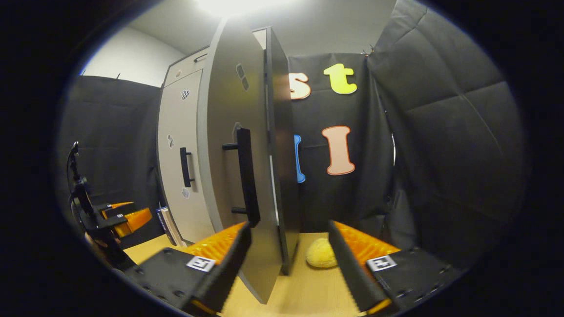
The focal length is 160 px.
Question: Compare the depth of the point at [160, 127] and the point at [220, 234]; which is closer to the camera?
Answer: point at [220, 234]

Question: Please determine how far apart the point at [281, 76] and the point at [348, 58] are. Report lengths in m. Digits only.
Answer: 0.701

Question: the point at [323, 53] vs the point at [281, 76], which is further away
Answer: point at [323, 53]

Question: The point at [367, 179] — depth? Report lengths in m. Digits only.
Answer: 0.777

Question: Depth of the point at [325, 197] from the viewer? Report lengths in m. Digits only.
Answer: 0.856

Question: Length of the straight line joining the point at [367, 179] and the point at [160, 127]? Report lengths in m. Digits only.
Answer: 1.036

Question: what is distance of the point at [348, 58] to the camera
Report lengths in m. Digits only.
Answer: 0.771

